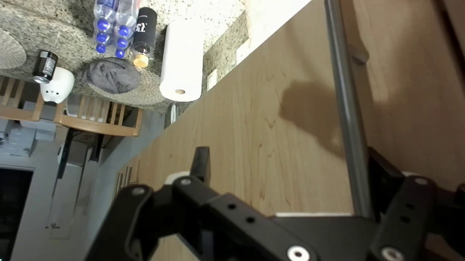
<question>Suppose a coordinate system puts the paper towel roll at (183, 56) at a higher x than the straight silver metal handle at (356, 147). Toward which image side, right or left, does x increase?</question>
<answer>Left.</answer>
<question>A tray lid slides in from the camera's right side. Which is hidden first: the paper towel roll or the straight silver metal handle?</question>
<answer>The straight silver metal handle.</answer>
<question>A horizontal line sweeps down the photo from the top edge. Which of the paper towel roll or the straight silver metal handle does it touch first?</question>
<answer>The paper towel roll.</answer>
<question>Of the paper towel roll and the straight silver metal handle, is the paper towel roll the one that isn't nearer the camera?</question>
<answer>Yes.</answer>
